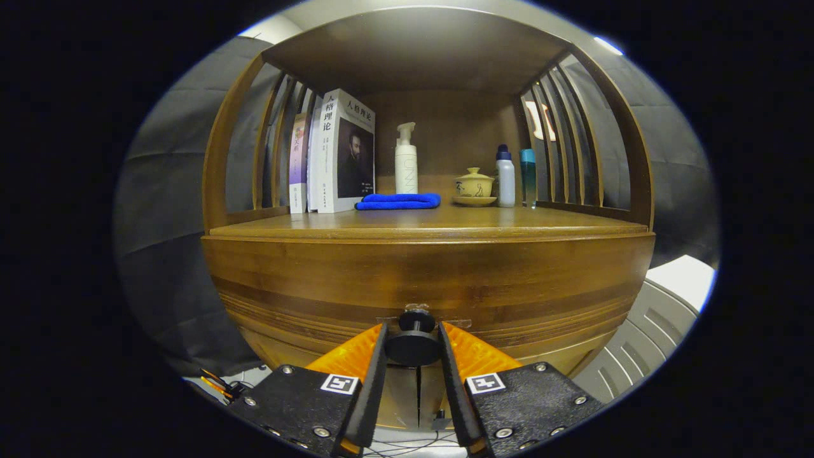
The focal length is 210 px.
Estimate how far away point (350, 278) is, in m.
0.14
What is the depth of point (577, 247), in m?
0.13
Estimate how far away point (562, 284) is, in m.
0.13
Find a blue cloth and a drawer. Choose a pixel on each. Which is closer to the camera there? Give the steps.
Blue cloth: at (399, 201), depth ≈ 34.1 cm
Drawer: at (420, 280), depth ≈ 14.0 cm
Compare the depths: 14.0 < 34.1
Closer to the camera: drawer
